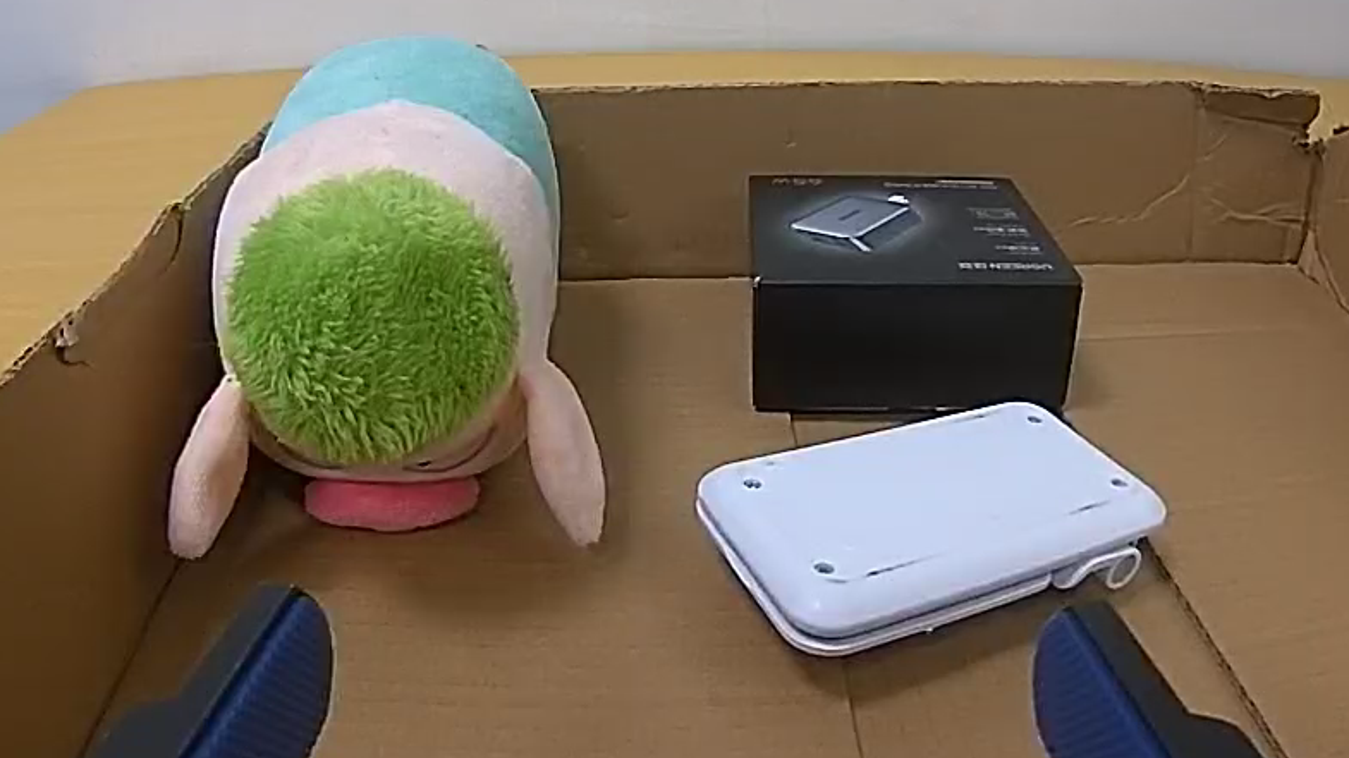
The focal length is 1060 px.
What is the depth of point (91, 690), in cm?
19.7
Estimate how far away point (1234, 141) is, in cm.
41.3
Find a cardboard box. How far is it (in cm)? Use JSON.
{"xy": [889, 291], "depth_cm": 30.4}
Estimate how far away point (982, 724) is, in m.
0.20
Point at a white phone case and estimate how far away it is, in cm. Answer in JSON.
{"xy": [868, 538], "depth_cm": 22.5}
